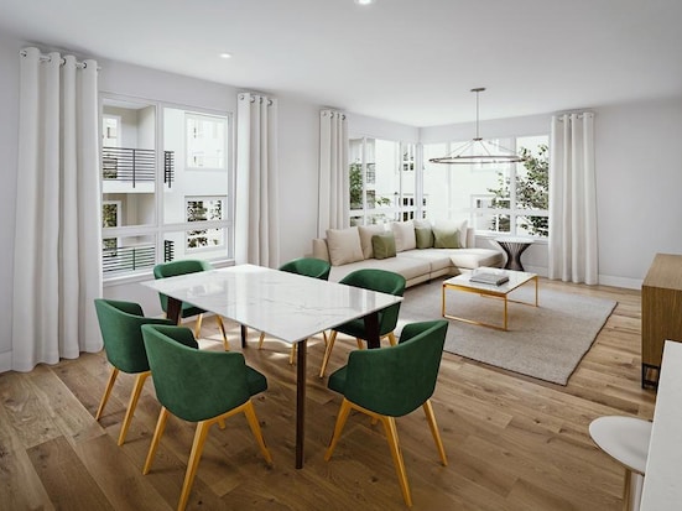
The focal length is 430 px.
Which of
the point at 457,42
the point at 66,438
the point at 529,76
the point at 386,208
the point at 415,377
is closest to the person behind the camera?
the point at 415,377

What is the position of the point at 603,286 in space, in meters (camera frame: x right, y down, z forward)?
(3.83, 0.45, 6.47)

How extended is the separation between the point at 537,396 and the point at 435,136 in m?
6.02

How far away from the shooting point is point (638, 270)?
6310 mm

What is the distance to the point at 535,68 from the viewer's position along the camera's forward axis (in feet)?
14.1

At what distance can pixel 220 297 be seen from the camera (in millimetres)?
2743

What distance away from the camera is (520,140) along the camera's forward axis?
291 inches

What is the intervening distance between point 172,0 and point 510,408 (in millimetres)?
3418

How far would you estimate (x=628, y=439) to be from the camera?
4.46 ft

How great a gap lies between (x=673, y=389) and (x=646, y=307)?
7.33 ft

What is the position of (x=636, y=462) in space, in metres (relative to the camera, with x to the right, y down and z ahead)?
(0.83, 0.58, 1.25)

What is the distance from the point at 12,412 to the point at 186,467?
1.42 m

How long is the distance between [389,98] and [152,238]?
3377 millimetres

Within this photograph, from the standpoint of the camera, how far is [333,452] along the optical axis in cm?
235

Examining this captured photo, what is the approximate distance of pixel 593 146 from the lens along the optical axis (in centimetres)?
640

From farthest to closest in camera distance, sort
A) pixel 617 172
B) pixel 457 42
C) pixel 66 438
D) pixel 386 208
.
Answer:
pixel 386 208, pixel 617 172, pixel 457 42, pixel 66 438

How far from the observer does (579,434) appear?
2593mm

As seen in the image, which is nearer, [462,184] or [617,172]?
[617,172]

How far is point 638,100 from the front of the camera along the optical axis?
5.88 m

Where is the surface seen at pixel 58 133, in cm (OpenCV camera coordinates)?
(-231, -100, 344)

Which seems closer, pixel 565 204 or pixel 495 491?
pixel 495 491

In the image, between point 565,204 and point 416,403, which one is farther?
point 565,204

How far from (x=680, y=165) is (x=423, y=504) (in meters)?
6.12
